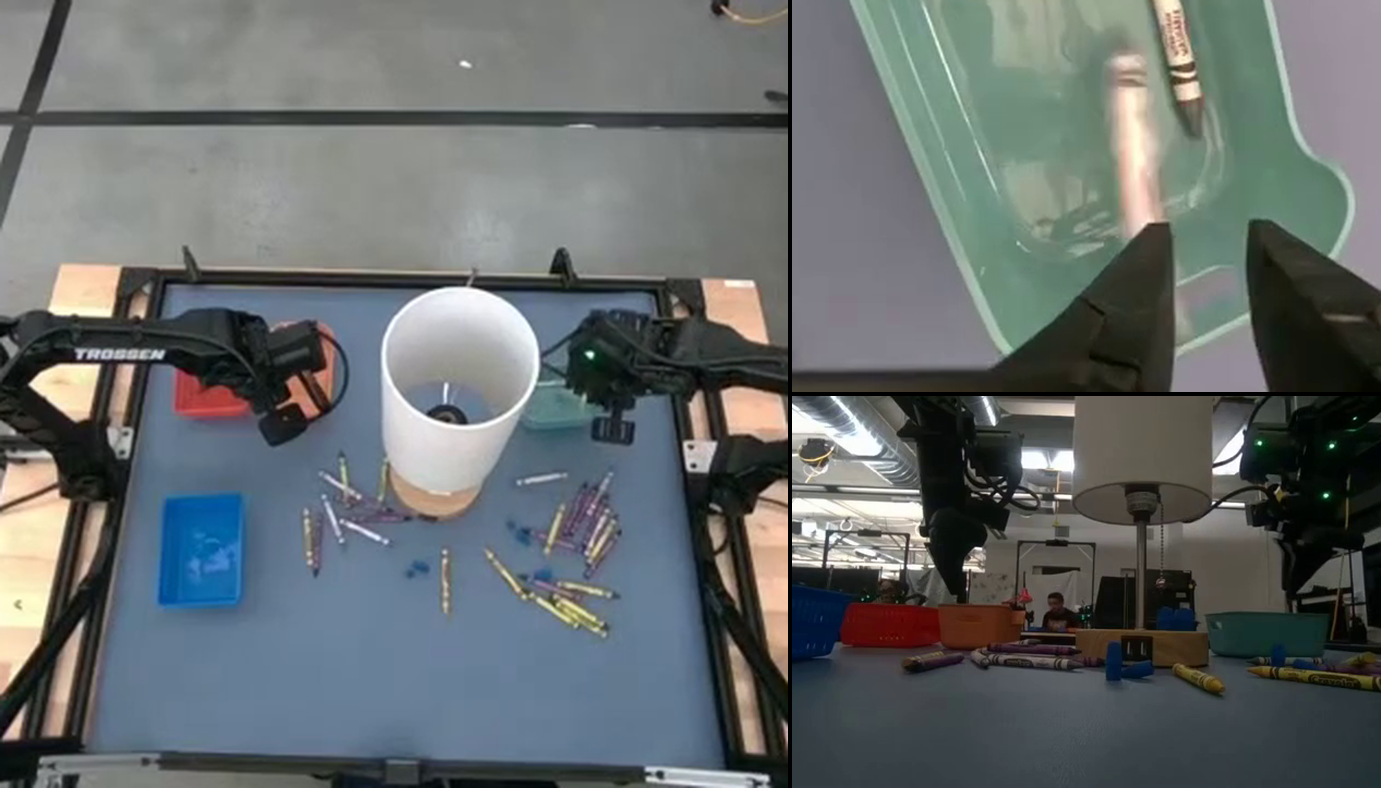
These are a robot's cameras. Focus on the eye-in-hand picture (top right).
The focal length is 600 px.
Up or down in my own frame, to aim at the teal tray at pixel x=959, y=48? Answer: up
How much farther forward along the approach axis is the teal tray at pixel x=959, y=48 than the fingertips, in cm? Answer: 8.1
For alignment with the teal tray at pixel x=959, y=48, what lateral step should the arm take, in cm? Positive means right. Answer: -6.6
